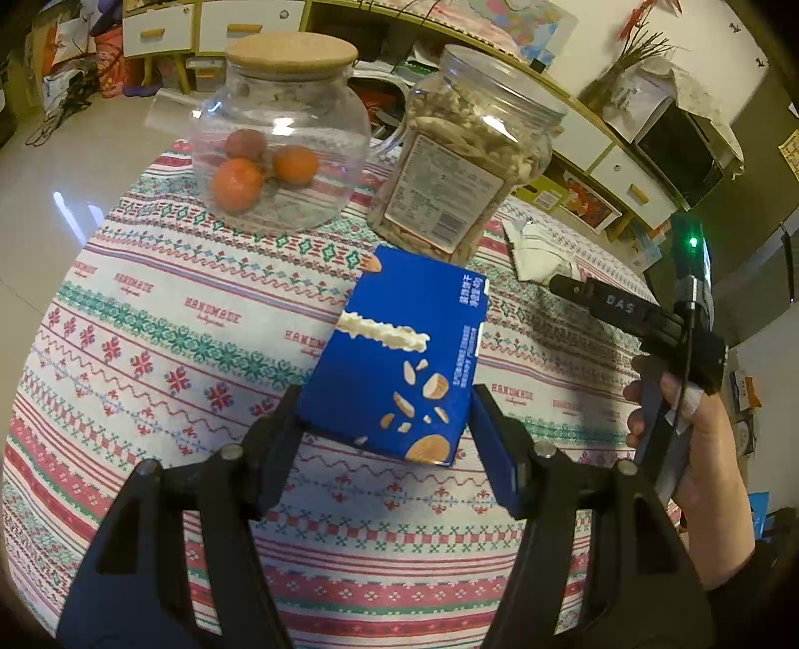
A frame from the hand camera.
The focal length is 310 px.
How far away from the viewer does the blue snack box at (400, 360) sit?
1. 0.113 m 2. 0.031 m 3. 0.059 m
1
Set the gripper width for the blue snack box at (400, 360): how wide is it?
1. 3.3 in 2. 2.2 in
2
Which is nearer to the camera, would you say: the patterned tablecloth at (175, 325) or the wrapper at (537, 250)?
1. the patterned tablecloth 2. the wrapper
1
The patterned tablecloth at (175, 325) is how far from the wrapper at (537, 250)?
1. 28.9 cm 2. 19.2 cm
1
